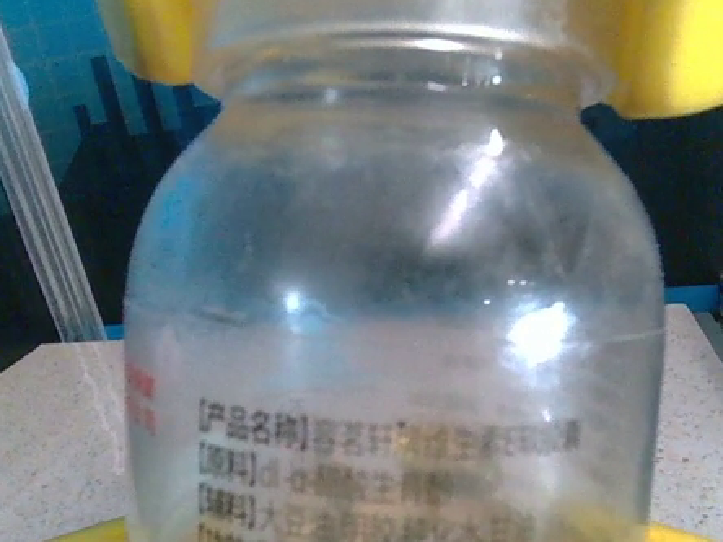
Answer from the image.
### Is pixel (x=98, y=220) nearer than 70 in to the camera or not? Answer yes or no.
yes

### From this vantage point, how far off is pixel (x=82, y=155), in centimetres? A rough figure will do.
about 72 cm

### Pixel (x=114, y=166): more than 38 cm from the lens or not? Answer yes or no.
yes

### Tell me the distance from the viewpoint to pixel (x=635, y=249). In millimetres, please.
about 55 mm

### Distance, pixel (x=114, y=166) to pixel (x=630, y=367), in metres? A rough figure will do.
about 0.74 m

